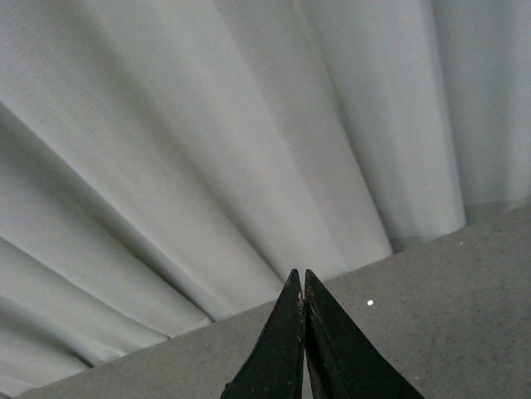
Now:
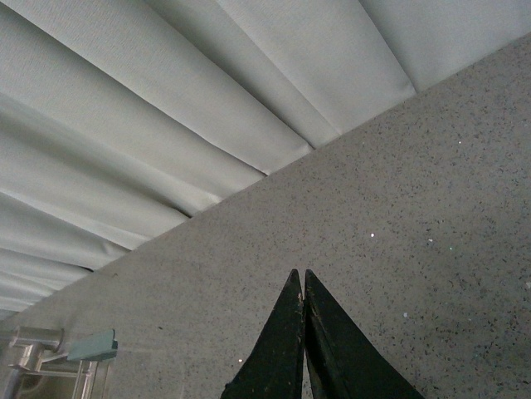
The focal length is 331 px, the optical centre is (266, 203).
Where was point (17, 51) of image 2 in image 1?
out of view
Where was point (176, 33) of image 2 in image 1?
[113, 242]
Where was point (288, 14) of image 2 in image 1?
[196, 249]
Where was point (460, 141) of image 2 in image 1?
hidden
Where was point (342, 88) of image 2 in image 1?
[233, 288]
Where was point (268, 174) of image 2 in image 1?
[172, 337]
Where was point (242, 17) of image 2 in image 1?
[164, 248]
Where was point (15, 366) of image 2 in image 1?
out of view
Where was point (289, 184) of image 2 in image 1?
[187, 351]
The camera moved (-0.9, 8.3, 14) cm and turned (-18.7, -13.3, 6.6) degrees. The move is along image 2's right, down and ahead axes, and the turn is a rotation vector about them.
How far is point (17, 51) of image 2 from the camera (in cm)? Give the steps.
In image 1: out of view, so can't triangulate
Depth by eye ≈ 30.2 cm
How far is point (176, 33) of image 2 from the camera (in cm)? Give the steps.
In image 1: (113, 242)
Lens distortion: small
With the camera's turn undone = (113, 242) rotated by (18.7, 13.3, -6.6) degrees = (197, 146)
Disparity in y = 146 - 33 = 113 px
Pixels from centre = 146 - 203 = -57 px
Depth = (focal length * move down - pixels from centre * move ahead) / disparity = (331 * 8.3 - (-57) * 14) / 113 = (2747.3 - (-798)) / 113 = 3545.3 / 113 = 31.4 cm
